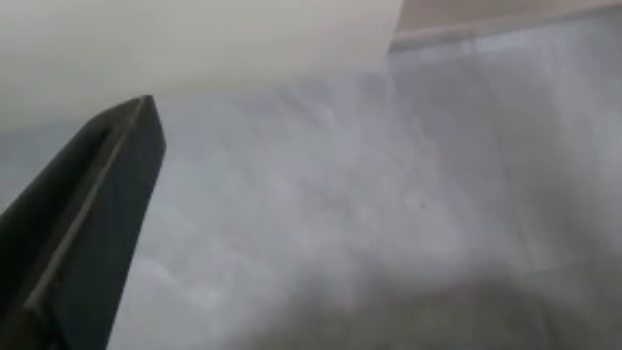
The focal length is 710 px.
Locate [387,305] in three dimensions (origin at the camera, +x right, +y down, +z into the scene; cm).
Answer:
(7.8, 13.0, 70.1)

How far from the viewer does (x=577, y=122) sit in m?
0.735

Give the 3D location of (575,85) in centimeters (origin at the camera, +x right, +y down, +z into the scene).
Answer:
(29.1, -9.8, 74.2)

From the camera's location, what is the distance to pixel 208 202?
0.715 m

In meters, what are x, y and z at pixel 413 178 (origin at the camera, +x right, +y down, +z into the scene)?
(0.108, 0.003, 0.723)

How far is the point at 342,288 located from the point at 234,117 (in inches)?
8.09

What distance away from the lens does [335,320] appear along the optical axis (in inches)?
27.50

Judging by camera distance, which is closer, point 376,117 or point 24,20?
point 24,20

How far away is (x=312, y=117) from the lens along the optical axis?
0.732 meters

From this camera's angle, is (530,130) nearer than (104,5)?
No

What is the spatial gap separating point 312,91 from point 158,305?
0.861 ft

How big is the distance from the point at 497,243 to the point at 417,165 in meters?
0.115

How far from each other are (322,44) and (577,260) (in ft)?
1.180

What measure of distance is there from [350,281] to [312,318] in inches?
2.05

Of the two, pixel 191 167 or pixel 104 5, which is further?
pixel 191 167

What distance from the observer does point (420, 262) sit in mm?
709

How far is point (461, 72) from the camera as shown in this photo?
74.4 centimetres

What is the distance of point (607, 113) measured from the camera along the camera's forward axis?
0.737m

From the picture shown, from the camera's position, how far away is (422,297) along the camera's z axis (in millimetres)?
703

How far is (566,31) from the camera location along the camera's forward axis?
2.481 feet

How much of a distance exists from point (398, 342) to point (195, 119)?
303 millimetres
